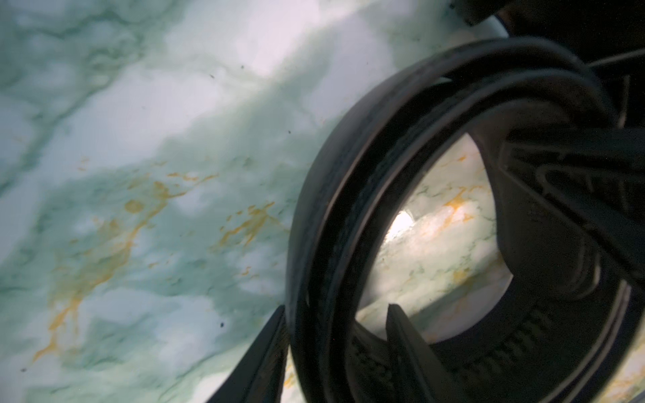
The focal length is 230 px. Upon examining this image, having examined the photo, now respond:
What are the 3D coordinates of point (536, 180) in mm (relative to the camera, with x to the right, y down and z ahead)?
(74, -3, 82)

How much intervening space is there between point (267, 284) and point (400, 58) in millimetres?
95

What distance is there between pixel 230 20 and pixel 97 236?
7.9 cm

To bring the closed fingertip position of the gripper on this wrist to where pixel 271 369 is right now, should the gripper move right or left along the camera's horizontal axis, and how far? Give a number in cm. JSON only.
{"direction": "left", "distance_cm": 2.0}

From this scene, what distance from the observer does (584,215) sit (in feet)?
0.238

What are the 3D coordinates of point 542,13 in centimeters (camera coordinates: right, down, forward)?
(7.0, -5.5, 7.5)

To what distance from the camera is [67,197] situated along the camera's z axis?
71 mm

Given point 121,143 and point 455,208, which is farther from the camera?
point 455,208

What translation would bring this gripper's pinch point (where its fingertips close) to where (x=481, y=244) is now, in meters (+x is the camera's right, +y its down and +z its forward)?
(0.072, -0.026, 0.014)

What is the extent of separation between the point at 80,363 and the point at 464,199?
0.531ft

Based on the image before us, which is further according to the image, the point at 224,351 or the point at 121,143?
the point at 224,351

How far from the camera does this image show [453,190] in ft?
0.326

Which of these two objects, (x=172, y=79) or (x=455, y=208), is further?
(x=455, y=208)

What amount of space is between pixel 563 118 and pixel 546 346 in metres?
0.095

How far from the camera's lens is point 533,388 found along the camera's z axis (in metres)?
0.096

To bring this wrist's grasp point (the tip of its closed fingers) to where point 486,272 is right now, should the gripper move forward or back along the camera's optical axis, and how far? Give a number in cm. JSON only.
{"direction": "forward", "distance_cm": 1.9}

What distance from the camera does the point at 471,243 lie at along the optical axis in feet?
0.354

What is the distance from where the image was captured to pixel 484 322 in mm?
118

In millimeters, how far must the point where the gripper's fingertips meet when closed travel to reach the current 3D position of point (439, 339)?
63

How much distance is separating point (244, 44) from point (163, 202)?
0.056m

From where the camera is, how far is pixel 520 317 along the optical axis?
111 mm

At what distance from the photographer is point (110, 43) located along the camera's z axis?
0.212ft

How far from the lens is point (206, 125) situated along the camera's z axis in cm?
7.4

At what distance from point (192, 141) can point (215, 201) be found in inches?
0.79

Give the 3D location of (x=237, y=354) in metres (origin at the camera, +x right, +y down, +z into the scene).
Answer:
(-0.040, 0.065, 0.095)
